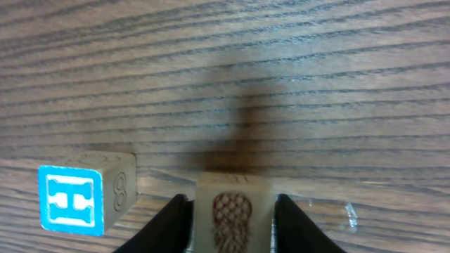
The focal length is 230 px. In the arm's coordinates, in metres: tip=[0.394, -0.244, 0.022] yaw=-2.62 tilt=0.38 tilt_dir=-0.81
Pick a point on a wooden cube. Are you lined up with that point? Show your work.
Wooden cube: at (235, 197)
Where the gripper would land: (223, 207)
Offset right in the picture ≈ 0.005 m
Offset up in the picture ≈ 0.010 m
Picture right, in the arm's axes = (cos(yaw), sin(yaw)) = (cos(-2.62), sin(-2.62)) = (-0.867, -0.498)
Picture up, in the arm's axes = (-sin(yaw), cos(yaw)) = (0.498, -0.867)
Move = offset right · picture right + offset up · picture up = 0.005 · (-0.867, -0.498) + 0.010 · (0.498, -0.867) = (0.001, -0.011) m
New position = tip + move = (0.394, -0.244) + (0.001, -0.011) = (0.395, -0.255) m
Length of the move = √(0.001² + (-0.011)²) = 0.011 m
Lined up (within 0.02 m)? 0.011 < 0.02, so yes
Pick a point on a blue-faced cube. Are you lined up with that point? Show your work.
Blue-faced cube: at (86, 182)
Where the gripper would land: (223, 207)
Offset right in the picture ≈ -0.058 m
Offset up in the picture ≈ 0.009 m
Picture right, in the arm's axes = (cos(yaw), sin(yaw)) = (cos(-2.62), sin(-2.62)) = (-0.867, -0.498)
Picture up, in the arm's axes = (-sin(yaw), cos(yaw)) = (0.498, -0.867)
Move = offset right · picture right + offset up · picture up = -0.058 · (-0.867, -0.498) + 0.009 · (0.498, -0.867) = (0.055, 0.021) m
New position = tip + move = (0.394, -0.244) + (0.055, 0.021) = (0.449, -0.223) m
Length of the move = √(0.055² + 0.021²) = 0.059 m
Lined up (within 0.02 m)? 0.059 ≥ 0.02, so no
